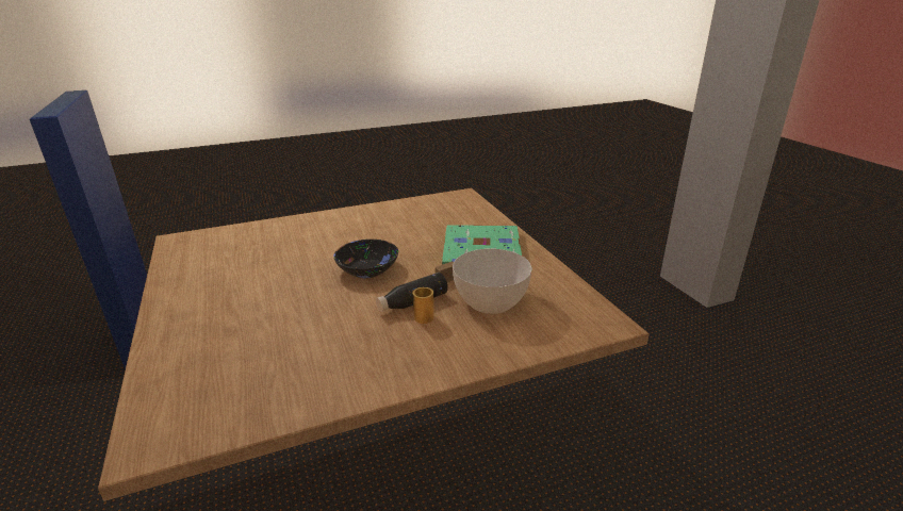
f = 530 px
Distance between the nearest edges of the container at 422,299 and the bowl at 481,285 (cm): 5.3 centimetres
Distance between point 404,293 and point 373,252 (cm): 25.3 centimetres
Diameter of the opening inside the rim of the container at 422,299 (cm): 3.5 centimetres
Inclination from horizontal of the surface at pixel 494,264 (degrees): 74°
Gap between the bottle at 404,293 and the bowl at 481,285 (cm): 2.2 centimetres
